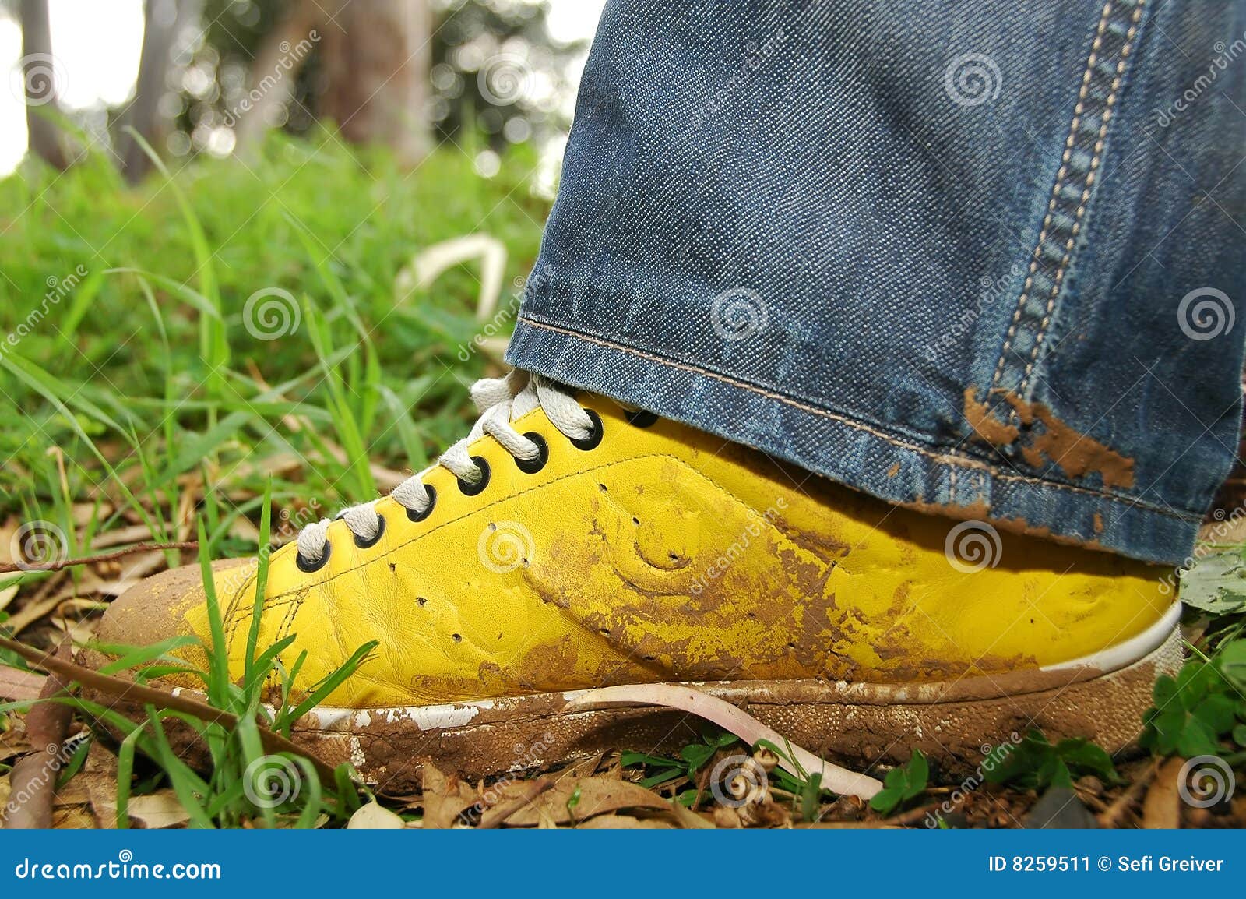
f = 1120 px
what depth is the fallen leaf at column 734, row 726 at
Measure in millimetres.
297 mm
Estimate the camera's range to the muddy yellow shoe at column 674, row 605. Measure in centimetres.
30 cm
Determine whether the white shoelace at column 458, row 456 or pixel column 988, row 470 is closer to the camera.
pixel column 988, row 470
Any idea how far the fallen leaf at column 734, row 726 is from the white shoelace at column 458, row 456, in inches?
4 in
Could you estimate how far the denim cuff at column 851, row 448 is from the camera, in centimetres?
27 cm
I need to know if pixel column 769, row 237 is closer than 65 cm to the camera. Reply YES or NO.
YES
